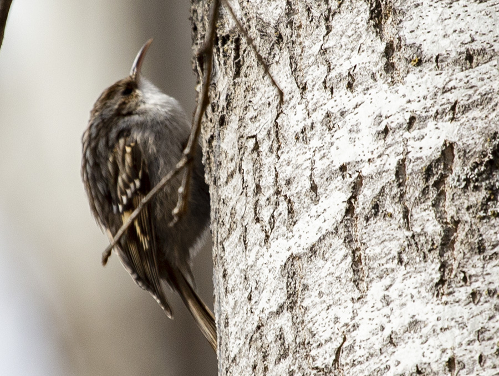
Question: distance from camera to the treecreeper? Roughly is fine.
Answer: 31 centimetres

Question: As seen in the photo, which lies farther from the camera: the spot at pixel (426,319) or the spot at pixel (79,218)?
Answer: the spot at pixel (79,218)

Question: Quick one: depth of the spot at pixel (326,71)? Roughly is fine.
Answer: 20 centimetres

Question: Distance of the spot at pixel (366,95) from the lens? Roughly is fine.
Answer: 19 centimetres

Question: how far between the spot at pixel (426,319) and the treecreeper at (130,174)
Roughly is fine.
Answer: 15 centimetres

